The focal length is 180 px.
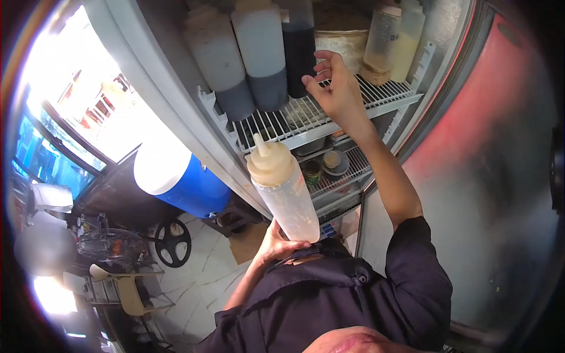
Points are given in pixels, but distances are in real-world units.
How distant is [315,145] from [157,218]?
1.76 metres

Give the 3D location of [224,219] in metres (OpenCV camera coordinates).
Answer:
(-0.546, 0.406, 1.456)

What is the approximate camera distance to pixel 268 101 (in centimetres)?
36.3

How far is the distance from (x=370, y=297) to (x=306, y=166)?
0.60m

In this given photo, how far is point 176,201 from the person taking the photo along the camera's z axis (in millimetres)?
675

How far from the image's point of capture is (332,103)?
236 millimetres

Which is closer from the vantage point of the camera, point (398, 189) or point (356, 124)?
point (356, 124)

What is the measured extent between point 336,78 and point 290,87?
0.17m

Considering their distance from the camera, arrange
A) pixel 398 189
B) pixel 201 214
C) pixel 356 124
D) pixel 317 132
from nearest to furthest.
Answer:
pixel 356 124, pixel 398 189, pixel 317 132, pixel 201 214

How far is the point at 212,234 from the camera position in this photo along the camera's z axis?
1.45 m

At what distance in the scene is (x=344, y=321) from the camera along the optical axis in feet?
0.50

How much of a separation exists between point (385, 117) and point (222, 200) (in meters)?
0.92

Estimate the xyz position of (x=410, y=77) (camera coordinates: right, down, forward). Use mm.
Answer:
(357, -277, 384)

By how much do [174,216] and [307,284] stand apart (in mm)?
1883

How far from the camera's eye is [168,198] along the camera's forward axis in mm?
625

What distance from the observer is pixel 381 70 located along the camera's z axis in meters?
0.35

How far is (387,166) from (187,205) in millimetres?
836

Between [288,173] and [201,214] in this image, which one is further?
[201,214]

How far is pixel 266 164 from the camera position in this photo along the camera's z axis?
0.671 ft

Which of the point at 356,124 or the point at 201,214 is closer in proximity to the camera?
the point at 356,124

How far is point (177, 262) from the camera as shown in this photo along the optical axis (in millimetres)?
1420

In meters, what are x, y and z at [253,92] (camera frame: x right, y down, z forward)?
(-0.070, -0.164, 0.343)

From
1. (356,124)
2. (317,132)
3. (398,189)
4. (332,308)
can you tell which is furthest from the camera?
(317,132)
